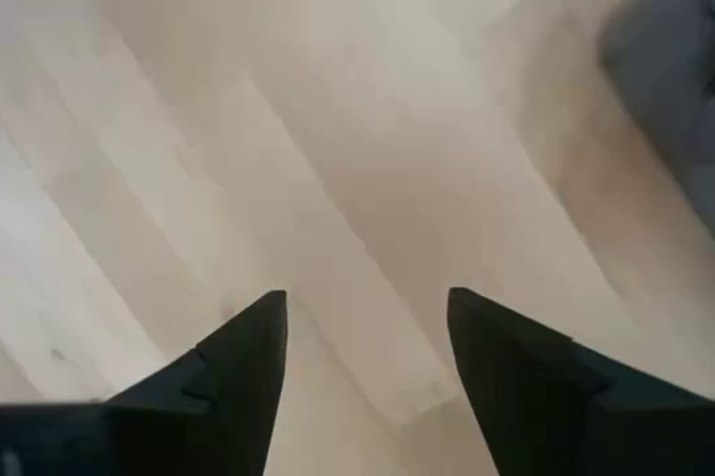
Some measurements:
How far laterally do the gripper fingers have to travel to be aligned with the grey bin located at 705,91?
The side offset from the fingertips to the grey bin located at 705,91 works out to 15.0 centimeters right.
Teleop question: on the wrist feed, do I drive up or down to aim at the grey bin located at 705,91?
As shown by the wrist cam, the gripper reaches the grey bin located at 705,91 in aim by moving up.
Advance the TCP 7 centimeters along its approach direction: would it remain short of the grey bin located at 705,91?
yes
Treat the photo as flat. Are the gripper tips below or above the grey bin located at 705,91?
In the photo, the gripper tips are below the grey bin located at 705,91.
